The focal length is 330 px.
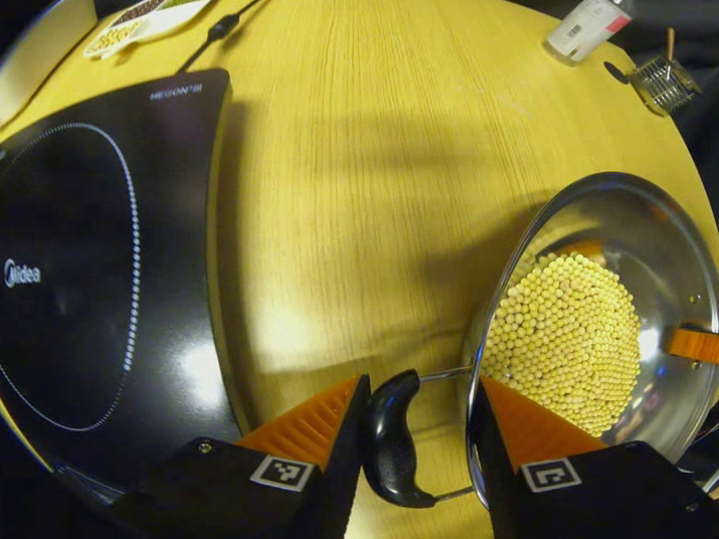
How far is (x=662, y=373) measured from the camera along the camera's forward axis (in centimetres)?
15.9

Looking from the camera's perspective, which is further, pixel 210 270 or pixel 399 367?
pixel 399 367

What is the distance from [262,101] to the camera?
7.86 inches

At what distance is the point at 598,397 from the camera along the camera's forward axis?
0.531ft

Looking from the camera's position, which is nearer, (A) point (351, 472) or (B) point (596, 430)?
(A) point (351, 472)

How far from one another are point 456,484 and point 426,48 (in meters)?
0.41

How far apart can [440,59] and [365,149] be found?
0.474 ft

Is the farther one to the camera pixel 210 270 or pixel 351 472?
pixel 210 270

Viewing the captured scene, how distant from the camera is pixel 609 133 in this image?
24.6 centimetres

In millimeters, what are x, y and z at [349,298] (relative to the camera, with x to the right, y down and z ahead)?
(-6, 19, 185)

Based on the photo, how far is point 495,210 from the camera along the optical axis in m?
0.21

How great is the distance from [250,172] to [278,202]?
0.03 m

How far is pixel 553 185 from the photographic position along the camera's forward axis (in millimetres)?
220

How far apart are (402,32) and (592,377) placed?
1.233 ft

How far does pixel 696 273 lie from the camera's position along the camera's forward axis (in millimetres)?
137

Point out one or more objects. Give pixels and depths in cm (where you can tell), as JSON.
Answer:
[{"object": "cooktop", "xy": [90, 280]}, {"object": "pot", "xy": [597, 325], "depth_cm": 17.1}]

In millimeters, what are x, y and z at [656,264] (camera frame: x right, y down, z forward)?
(215, 0, 162)

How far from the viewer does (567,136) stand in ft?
0.76
